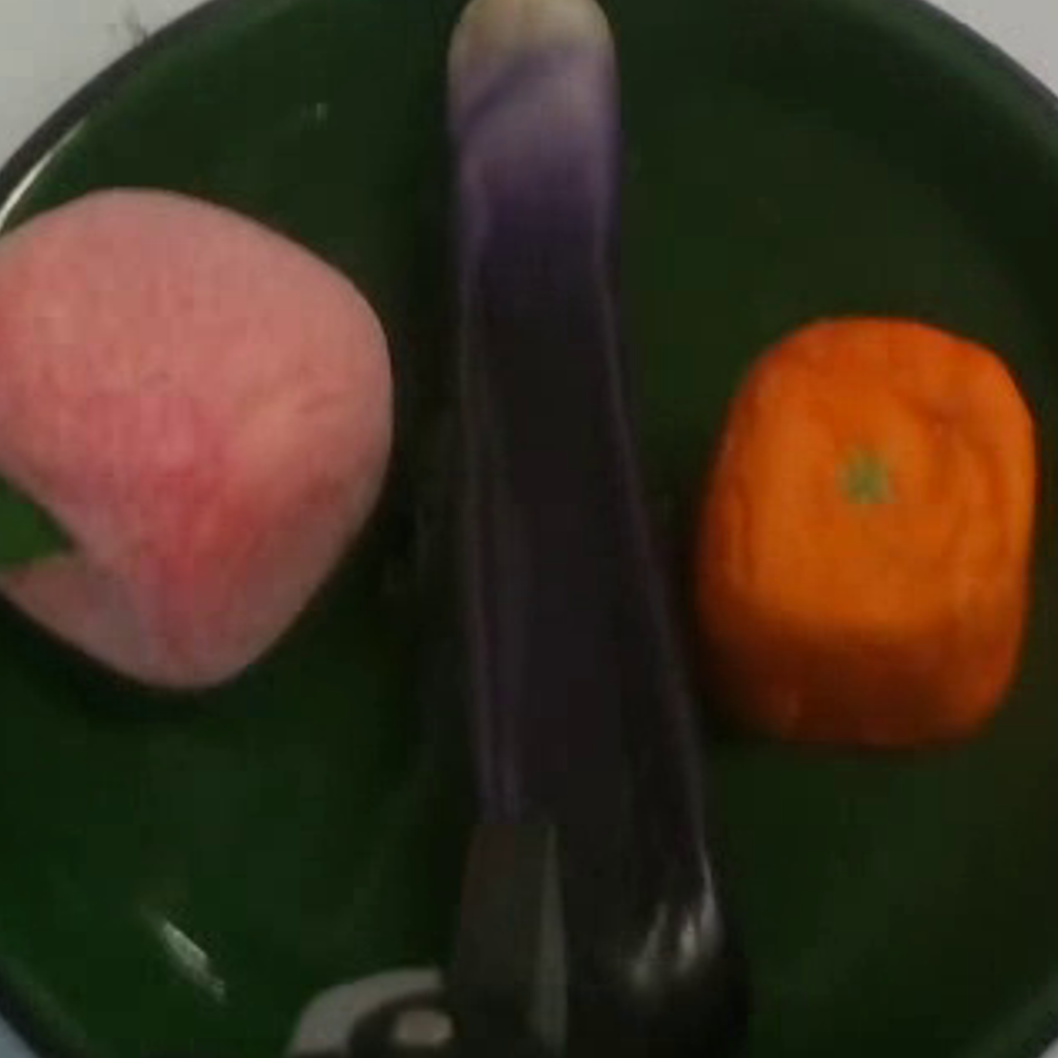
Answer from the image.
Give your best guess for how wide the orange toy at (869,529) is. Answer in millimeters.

51 millimeters

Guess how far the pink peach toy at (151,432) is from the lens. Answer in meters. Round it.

0.29 meters

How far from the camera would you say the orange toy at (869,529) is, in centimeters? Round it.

30 centimeters

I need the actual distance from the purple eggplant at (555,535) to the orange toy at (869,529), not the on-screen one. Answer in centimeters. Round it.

5 centimeters

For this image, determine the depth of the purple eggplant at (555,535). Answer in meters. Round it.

0.32 meters

